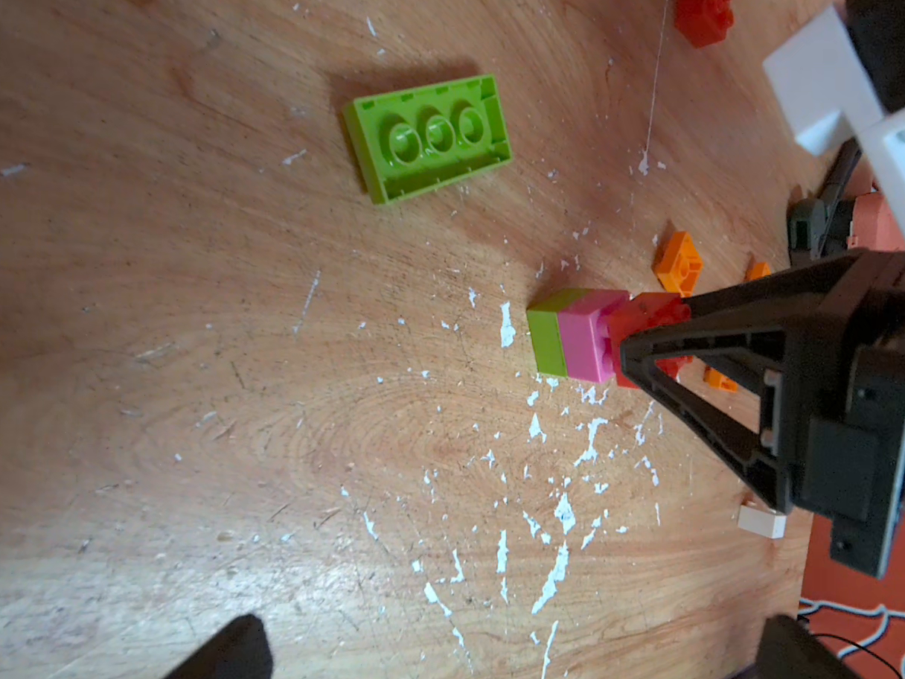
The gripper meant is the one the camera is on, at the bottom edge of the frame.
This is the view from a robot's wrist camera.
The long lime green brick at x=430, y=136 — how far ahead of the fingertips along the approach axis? 0.14m
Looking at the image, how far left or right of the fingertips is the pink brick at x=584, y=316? 0.03m to the right
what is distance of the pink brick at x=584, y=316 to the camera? 0.22m
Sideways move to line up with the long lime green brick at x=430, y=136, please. 0.03m to the left
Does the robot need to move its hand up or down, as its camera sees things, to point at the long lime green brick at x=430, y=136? up
